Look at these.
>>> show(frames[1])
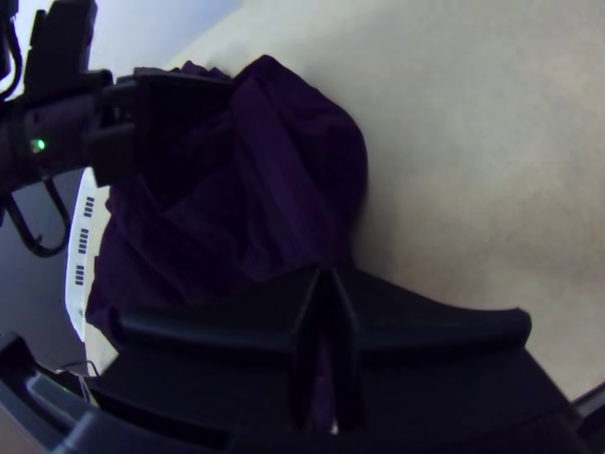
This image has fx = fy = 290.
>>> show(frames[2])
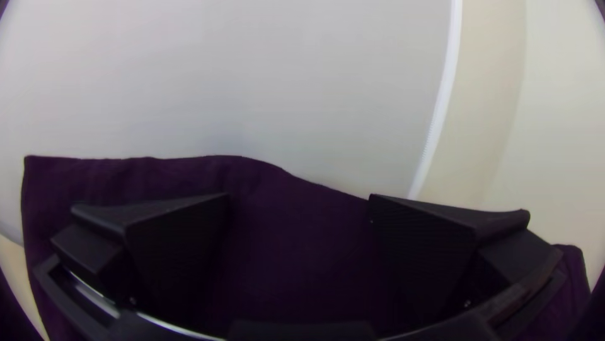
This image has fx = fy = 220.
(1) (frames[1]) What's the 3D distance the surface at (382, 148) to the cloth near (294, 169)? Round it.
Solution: Around 5 centimetres, point to point.
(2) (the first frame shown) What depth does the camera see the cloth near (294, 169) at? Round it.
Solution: Roughly 15 centimetres.
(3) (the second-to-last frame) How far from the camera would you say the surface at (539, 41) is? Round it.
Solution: The surface at (539, 41) sits about 10 centimetres away.
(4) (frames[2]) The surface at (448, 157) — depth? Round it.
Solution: Looks like 42 centimetres.
